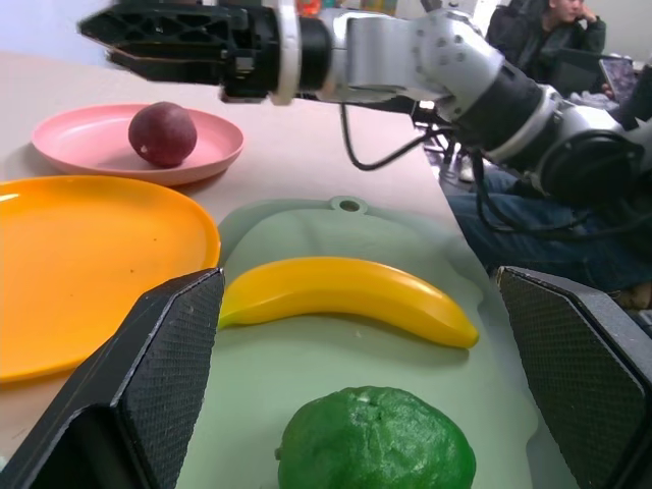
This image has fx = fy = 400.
Camera-to-point [175, 117] range in centimeters? -> 37.6cm
Which one is closer to the lens, the pink plate at pixel [92, 152] or point [137, 185], in this image? -> point [137, 185]
Is the distance from the camera to the dark red fruit at pixel [163, 132] smaller than the distance from the camera to point [404, 342]? Reply YES or NO. -> NO
